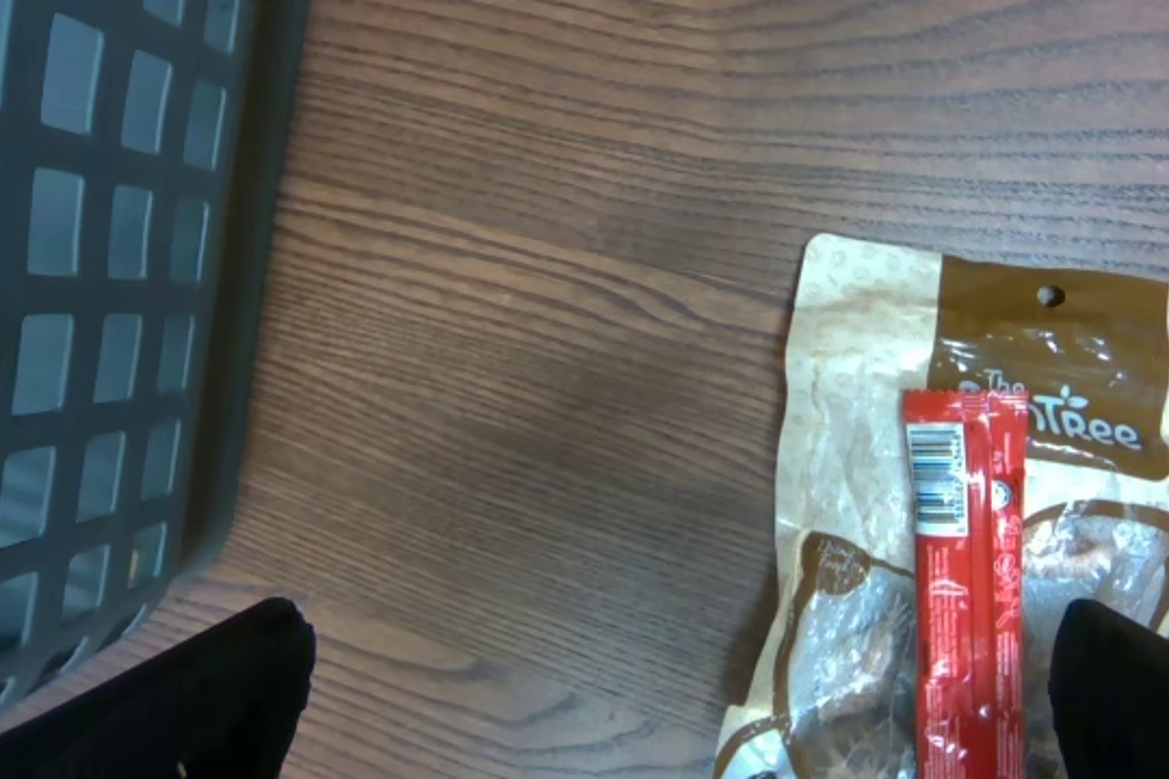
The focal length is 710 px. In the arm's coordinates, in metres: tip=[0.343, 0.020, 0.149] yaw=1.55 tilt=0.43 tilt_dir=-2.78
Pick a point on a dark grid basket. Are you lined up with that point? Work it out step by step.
Dark grid basket: at (130, 87)
Going straight down, the gripper lands at: (740, 462)
Gap right in the picture ≈ -0.158 m
Gap up in the picture ≈ 0.108 m
Picture right, in the arm's axes = (cos(yaw), sin(yaw)) = (cos(1.55), sin(1.55)) = (0.021, 1.000)
Picture up, in the arm's axes = (-sin(yaw), cos(yaw)) = (-1.000, 0.021)
Move = gap right × picture right + gap up × picture up = -0.158 × (0.021, 1.000) + 0.108 × (-1.000, 0.021) = (-0.111, -0.156) m
Goal = tip + move = (0.343, 0.020) + (-0.111, -0.156) = (0.232, -0.136) m
Length of the move = √((-0.111)² + (-0.156)²) = 0.191 m
Lined up (within 0.02 m)? 0.191 ≥ 0.02, so no
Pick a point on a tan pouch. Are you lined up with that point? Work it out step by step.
Tan pouch: at (1159, 366)
Going straight down, the gripper lands at: (740, 462)
Gap right in the picture ≈ 0.127 m
Gap up in the picture ≈ 0.037 m
Picture right, in the arm's axes = (cos(yaw), sin(yaw)) = (cos(1.55), sin(1.55)) = (0.021, 1.000)
Picture up, in the arm's axes = (-sin(yaw), cos(yaw)) = (-1.000, 0.021)
Move = gap right × picture right + gap up × picture up = 0.127 × (0.021, 1.000) + 0.037 × (-1.000, 0.021) = (-0.034, 0.128) m
Goal = tip + move = (0.343, 0.020) + (-0.034, 0.128) = (0.309, 0.148) m
Length of the move = √((-0.034)² + 0.128²) = 0.132 m
Lined up (within 0.02 m)? 0.132 ≥ 0.02, so no
